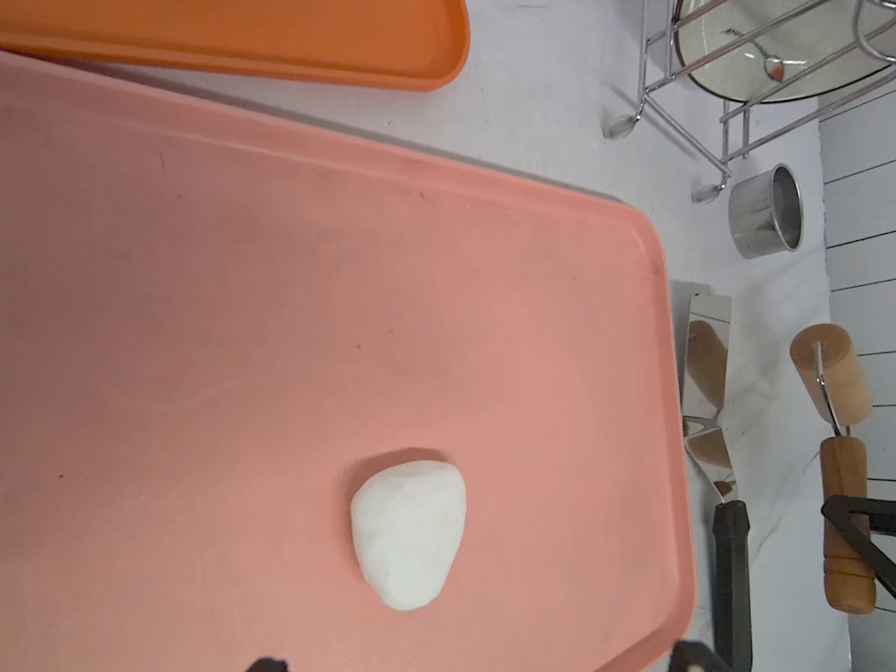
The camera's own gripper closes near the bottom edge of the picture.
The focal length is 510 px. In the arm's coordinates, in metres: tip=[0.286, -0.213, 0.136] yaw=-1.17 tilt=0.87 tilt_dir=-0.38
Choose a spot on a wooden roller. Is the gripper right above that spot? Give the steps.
Wooden roller: pixel (842, 451)
Where the gripper would land: (239, 557)
Gap right in the image ≈ 0.396 m
Gap up in the image ≈ 0.030 m
Image right, in the arm's axes = (cos(yaw), sin(yaw)) = (cos(-1.17), sin(-1.17)) = (0.390, -0.921)
Image up, in the arm's axes = (-sin(yaw), cos(yaw)) = (0.921, 0.390)
Move = gap right · image right + gap up · image up = 0.396 · (0.390, -0.921) + 0.030 · (0.921, 0.390) = (0.182, -0.353) m
Target = tip + move = (0.286, -0.213) + (0.182, -0.353) = (0.468, -0.566) m
Distance to move = √(0.182² + (-0.353)²) = 0.397 m
Lined up (within 0.02 m)? 0.397 ≥ 0.02, so no
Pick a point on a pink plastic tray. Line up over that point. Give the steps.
Pink plastic tray: pixel (133, 310)
Where the gripper would land: (239, 557)
Gap right in the image ≈ -0.037 m
Gap up in the image ≈ 0.081 m
Image right, in the arm's axes = (cos(yaw), sin(yaw)) = (cos(-1.17), sin(-1.17)) = (0.390, -0.921)
Image up, in the arm's axes = (-sin(yaw), cos(yaw)) = (0.921, 0.390)
Move = gap right · image right + gap up · image up = -0.037 · (0.390, -0.921) + 0.081 · (0.921, 0.390) = (0.060, 0.066) m
Target = tip + move = (0.286, -0.213) + (0.060, 0.066) = (0.346, -0.147) m
Distance to move = √(0.060² + 0.066²) = 0.089 m
Lined up before the move (within 0.02 m)? 0.089 ≥ 0.02, so no
